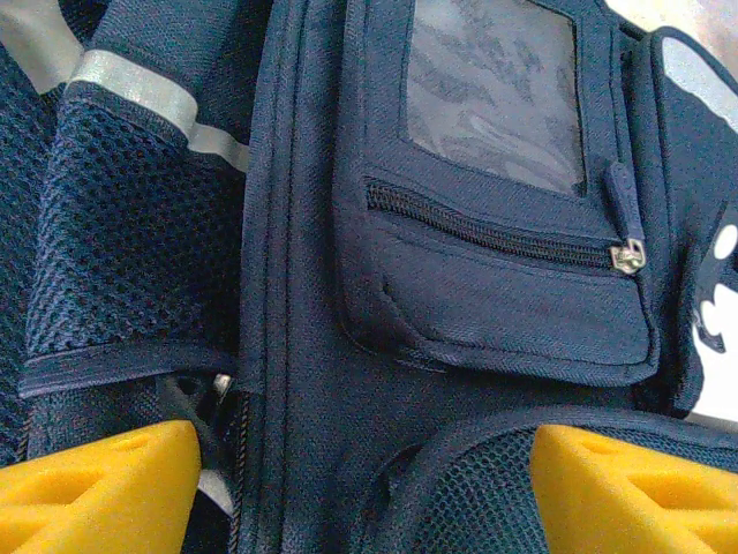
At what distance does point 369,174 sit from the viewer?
11.9 centimetres

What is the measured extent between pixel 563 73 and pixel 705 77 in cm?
9.5

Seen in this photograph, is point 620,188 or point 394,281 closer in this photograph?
point 394,281

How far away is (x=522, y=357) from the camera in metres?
0.12

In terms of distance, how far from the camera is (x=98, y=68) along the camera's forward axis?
3.91 inches

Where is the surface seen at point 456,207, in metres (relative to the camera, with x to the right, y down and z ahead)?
(0.027, -0.021, 0.130)

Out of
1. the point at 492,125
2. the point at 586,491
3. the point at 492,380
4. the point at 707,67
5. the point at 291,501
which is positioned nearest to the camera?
the point at 586,491

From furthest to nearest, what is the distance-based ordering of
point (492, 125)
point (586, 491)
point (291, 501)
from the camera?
point (492, 125) → point (291, 501) → point (586, 491)

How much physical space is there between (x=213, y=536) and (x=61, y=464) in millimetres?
39

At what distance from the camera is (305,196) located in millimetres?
111

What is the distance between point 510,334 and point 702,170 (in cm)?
14.7

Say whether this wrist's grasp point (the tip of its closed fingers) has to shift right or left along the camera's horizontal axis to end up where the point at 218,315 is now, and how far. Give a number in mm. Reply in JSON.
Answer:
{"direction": "left", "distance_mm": 34}

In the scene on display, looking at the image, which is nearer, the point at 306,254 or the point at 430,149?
the point at 306,254

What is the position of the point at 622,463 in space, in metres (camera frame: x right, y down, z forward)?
(0.043, 0.030, 0.073)

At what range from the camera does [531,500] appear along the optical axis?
0.334 ft

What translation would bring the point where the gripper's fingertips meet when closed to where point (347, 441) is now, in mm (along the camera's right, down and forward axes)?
(-4, 2, 10)

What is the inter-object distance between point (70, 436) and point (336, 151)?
8.7cm

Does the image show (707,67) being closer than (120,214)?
No

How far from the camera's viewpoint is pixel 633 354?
144 mm

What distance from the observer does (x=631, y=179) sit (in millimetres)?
171

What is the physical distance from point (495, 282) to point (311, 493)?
2.97 inches

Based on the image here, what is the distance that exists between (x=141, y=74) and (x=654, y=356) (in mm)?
169

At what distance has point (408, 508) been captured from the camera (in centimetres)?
9.1

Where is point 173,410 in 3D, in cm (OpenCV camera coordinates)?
(-3.9, 2.7, 9.4)

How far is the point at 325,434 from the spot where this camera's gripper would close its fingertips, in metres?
0.01

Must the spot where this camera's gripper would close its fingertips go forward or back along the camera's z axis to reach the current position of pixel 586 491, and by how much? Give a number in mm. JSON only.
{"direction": "back", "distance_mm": 21}

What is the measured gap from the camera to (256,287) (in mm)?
103
